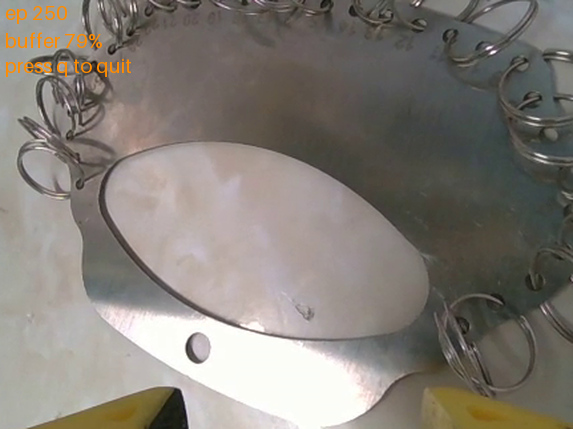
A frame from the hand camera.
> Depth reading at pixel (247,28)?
Looking through the camera, pixel (247,28) is about 16.6 cm away.
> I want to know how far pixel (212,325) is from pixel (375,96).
Taking depth into account, pixel (212,325) and pixel (375,96) are 8.1 cm apart.
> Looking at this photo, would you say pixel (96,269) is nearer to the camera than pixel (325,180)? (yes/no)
no
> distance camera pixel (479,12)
The photo places pixel (479,12) at a depth of 13.4 cm.
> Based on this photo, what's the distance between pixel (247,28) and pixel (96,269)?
The real-world distance between pixel (247,28) and pixel (96,269) is approximately 9.4 cm.
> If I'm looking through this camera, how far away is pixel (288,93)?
The depth of pixel (288,93) is 15.5 cm.
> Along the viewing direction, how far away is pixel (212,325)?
From the lens, pixel (212,325) is about 15.4 cm away.
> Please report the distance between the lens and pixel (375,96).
The scene depth at pixel (375,96) is 14.3 cm.
